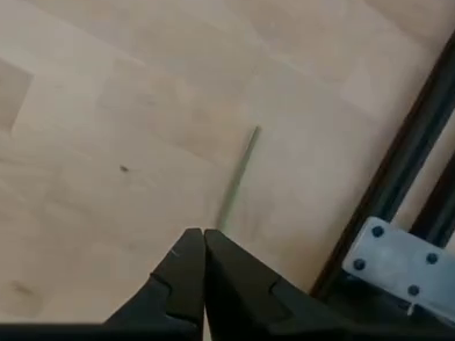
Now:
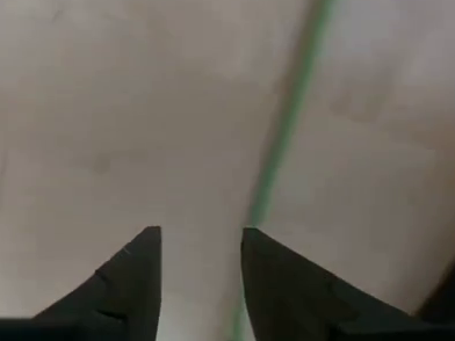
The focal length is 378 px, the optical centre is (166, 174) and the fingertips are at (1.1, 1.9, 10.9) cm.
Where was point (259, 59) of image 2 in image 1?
[209, 198]
